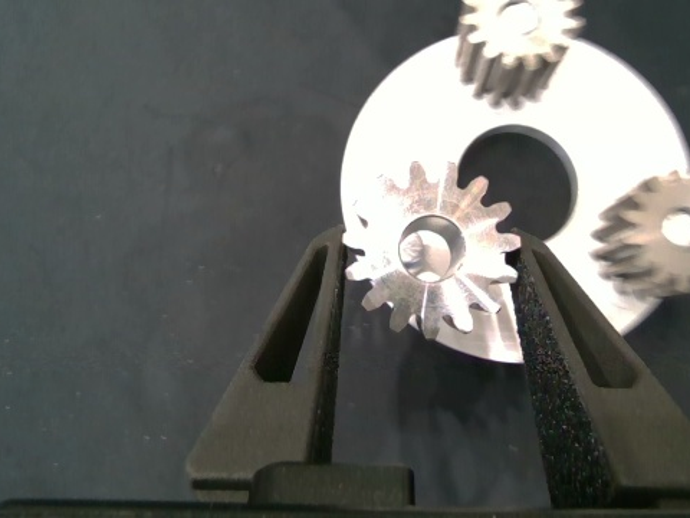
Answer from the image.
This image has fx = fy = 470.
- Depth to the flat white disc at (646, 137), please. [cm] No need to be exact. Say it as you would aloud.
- Eighteen centimetres
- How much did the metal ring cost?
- Can't tell from the photo.
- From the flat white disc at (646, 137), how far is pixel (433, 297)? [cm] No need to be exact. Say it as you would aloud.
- Fifteen centimetres
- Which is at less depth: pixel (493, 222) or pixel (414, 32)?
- Pixel (493, 222)
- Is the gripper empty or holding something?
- The gripper is holding something between its fingers.
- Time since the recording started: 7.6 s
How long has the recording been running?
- The recording has been running for 7.6 s.
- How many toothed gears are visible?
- There are three toothed gears visible.
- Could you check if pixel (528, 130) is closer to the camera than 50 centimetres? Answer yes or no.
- Yes
